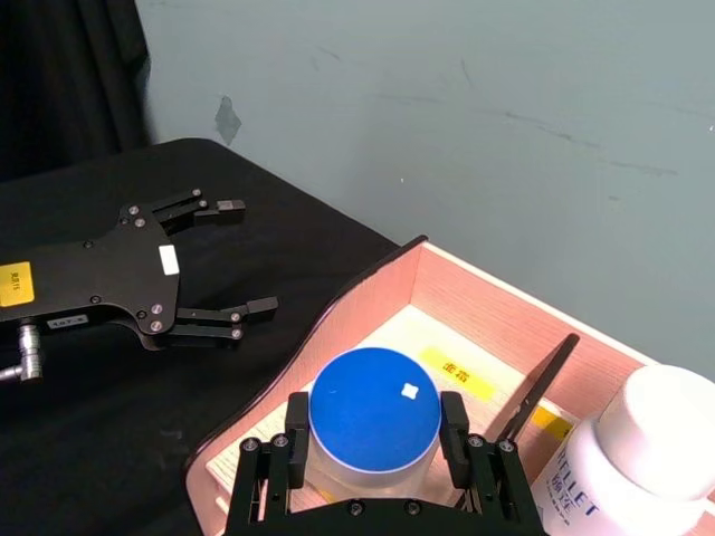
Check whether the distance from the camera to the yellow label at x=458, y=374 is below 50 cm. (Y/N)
Y.
